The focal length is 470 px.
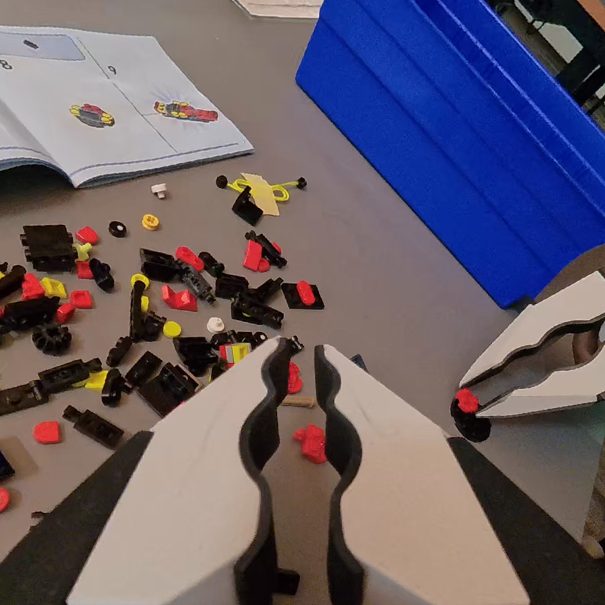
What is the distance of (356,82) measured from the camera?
1.337 ft

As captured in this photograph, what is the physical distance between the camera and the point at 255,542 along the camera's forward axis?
0.067 metres

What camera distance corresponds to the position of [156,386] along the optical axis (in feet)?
0.638

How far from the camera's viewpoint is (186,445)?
89mm

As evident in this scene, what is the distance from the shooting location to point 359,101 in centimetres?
41.2

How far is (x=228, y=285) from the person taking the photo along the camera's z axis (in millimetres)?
251

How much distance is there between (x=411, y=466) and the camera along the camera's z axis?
0.271 feet

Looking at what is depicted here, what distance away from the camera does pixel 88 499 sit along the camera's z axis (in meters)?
0.076

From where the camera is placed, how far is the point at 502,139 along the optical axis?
35.4cm

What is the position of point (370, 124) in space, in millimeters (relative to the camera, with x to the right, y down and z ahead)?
(56, -137, 415)

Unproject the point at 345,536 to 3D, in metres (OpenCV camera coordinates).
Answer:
(0.007, 0.037, 0.068)

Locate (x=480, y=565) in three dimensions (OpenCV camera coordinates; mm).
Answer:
(26, 39, 63)
